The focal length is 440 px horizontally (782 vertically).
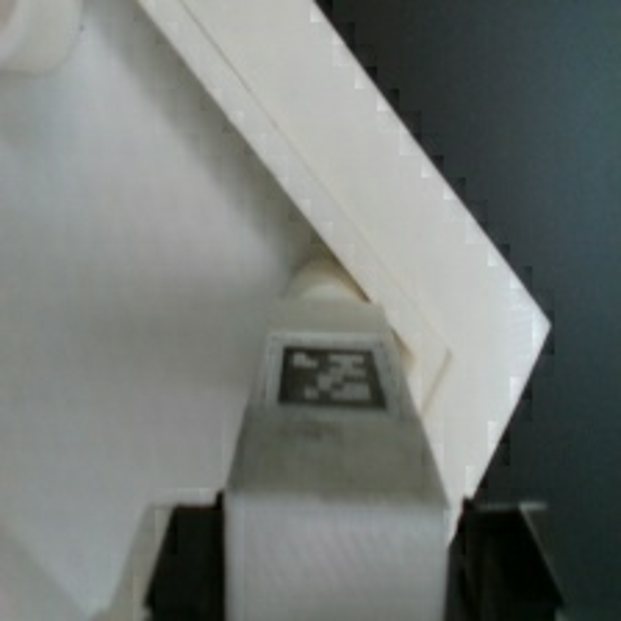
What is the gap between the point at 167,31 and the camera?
11.4 centimetres

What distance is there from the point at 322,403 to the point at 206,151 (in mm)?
86

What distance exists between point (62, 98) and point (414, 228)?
11.3cm

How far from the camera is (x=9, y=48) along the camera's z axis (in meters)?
0.116

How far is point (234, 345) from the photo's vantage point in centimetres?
15.1

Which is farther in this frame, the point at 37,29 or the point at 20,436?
the point at 20,436

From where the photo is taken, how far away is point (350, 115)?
117 mm

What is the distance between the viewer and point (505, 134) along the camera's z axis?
14.5 centimetres

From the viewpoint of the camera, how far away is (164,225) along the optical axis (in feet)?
0.480

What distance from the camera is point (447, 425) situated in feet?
0.422

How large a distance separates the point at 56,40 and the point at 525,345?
0.474 ft

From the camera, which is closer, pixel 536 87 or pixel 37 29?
pixel 37 29

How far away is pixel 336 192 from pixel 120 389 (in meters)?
0.088

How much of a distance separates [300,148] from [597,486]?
13.1cm

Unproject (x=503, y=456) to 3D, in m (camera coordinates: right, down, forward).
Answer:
(0.068, 0.031, 0.160)

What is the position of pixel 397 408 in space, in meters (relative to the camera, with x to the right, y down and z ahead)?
(0.014, 0.010, 0.075)

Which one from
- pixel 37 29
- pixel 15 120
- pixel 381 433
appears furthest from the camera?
pixel 15 120

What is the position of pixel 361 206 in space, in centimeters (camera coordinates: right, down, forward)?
(1.3, -1.5, 12.0)

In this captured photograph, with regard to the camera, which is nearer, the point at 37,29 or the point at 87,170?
the point at 37,29

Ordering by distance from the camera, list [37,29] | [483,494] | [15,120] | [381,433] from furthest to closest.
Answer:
[483,494] > [15,120] > [37,29] > [381,433]

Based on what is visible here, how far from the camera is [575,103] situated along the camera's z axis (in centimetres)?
14.4

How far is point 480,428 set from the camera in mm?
129

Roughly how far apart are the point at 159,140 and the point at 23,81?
0.044 metres
